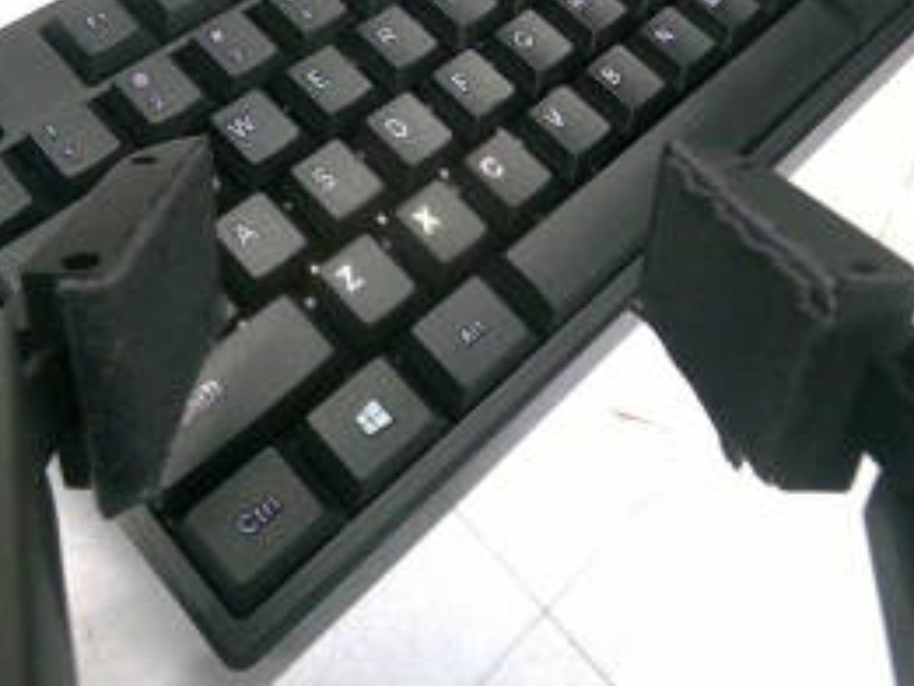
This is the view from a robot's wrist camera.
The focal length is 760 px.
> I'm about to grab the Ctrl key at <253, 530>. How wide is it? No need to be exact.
20 mm.
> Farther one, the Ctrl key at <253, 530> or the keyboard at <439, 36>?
The keyboard.
